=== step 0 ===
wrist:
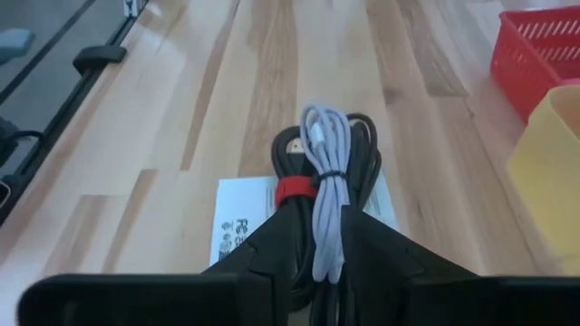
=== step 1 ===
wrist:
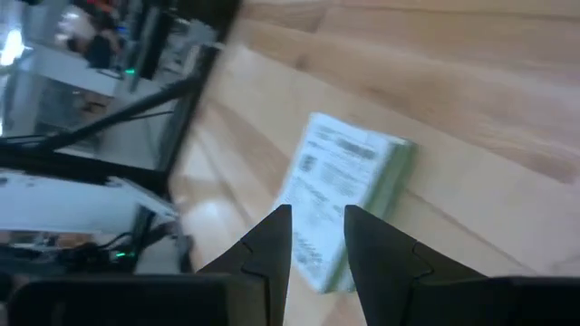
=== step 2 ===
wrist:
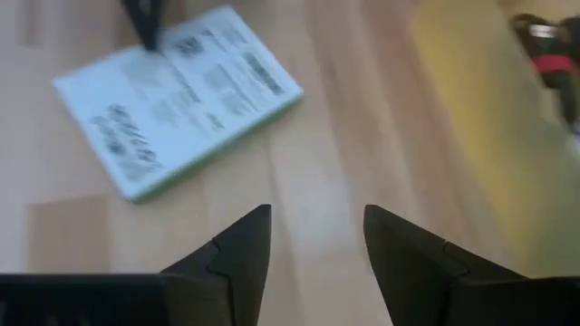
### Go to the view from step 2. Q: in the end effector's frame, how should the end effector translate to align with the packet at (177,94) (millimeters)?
81 mm left; 33 mm up.

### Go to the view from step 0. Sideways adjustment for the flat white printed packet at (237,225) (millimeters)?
45 mm left.

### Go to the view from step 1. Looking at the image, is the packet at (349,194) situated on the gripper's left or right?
Right.

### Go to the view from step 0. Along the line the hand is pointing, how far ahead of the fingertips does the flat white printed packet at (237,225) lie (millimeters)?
65 mm.

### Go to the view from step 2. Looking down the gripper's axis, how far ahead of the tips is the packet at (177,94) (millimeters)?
88 mm.

